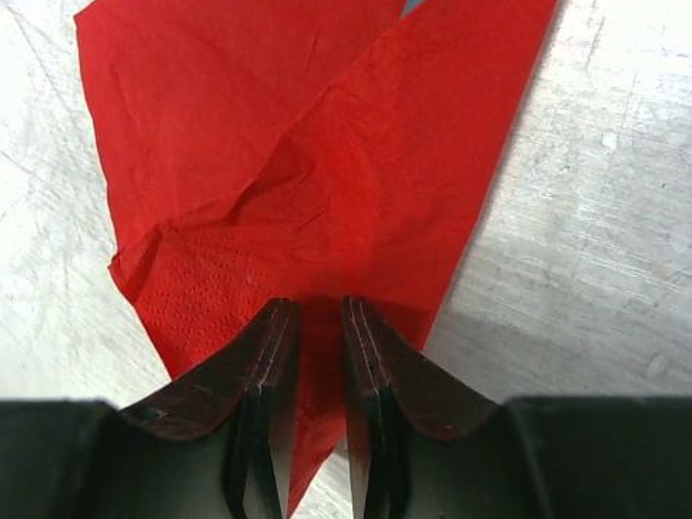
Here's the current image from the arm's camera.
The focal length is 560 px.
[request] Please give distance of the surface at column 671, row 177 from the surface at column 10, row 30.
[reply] 28.0 centimeters.
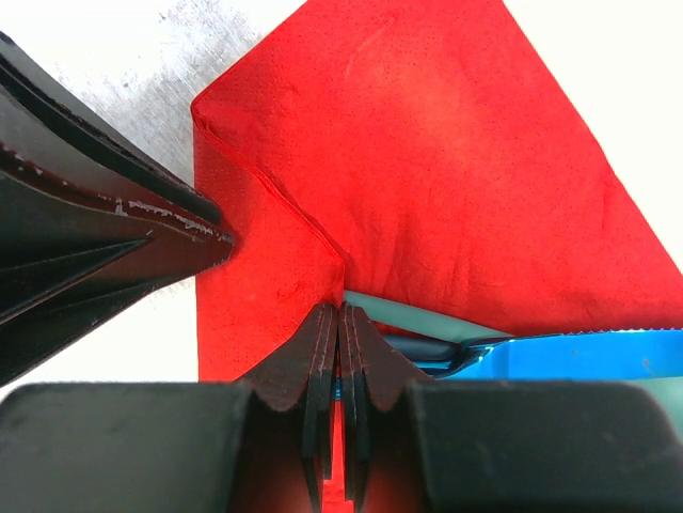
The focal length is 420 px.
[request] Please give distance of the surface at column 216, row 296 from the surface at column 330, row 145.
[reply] 7.0 centimeters.
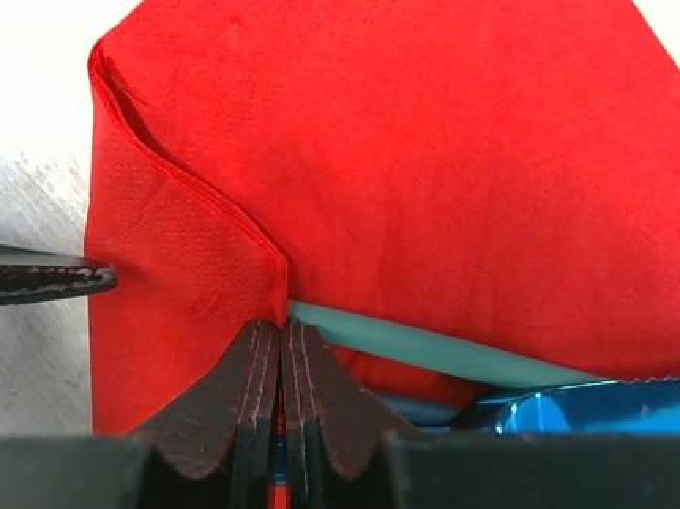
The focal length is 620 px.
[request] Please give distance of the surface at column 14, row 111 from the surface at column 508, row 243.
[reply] 12.8 centimeters.
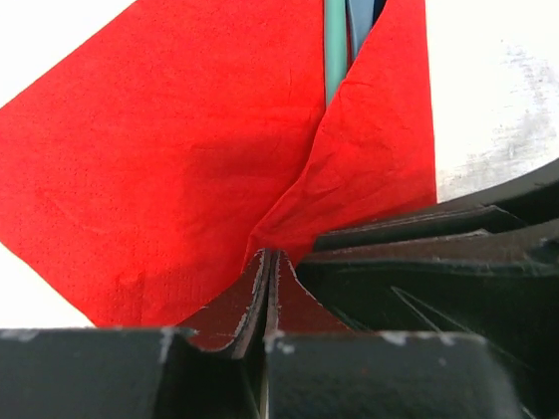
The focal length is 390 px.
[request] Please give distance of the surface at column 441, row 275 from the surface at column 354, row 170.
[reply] 6.2 centimeters.
